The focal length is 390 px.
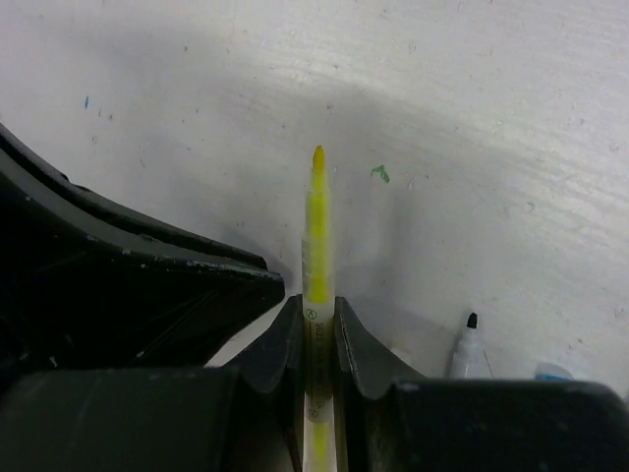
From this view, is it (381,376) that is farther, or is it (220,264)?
(220,264)

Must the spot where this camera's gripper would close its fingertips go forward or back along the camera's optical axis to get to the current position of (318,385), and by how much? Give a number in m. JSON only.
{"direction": "back", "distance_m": 0.032}

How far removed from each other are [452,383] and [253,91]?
0.156 m

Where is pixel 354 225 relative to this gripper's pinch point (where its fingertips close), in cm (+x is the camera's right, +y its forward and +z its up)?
(1.4, 0.6, 2.4)

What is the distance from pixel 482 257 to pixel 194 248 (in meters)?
0.104

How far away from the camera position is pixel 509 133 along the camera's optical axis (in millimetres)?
132

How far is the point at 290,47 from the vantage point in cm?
15.5

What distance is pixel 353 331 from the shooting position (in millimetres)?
104

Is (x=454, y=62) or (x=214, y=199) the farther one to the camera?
(x=214, y=199)

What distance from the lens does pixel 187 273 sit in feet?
0.386

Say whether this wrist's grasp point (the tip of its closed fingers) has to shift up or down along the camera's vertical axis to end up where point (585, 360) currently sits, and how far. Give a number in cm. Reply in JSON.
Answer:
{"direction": "down", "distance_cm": 2.3}

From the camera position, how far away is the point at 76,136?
20.3cm

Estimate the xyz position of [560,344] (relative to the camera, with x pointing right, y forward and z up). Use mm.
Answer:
(84, 135, -36)

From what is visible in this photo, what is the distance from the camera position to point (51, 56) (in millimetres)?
202

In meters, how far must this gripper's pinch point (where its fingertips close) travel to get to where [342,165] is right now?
0.049

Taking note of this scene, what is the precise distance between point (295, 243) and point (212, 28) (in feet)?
0.329

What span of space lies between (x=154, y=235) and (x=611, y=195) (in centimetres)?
15.0

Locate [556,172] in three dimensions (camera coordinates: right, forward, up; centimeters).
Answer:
(7.9, 12.8, 2.3)

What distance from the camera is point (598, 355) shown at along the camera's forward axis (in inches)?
5.15

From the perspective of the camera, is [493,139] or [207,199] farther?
[207,199]

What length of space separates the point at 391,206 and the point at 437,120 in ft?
0.116

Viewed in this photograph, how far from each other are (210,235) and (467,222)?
112mm

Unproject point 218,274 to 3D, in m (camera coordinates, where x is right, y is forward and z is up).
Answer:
(-0.034, 0.127, -0.011)

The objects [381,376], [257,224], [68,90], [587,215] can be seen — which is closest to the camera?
[381,376]

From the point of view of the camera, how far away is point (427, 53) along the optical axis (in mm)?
138

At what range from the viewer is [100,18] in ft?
0.614

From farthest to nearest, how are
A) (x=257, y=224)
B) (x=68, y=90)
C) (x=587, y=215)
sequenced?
(x=68, y=90)
(x=257, y=224)
(x=587, y=215)
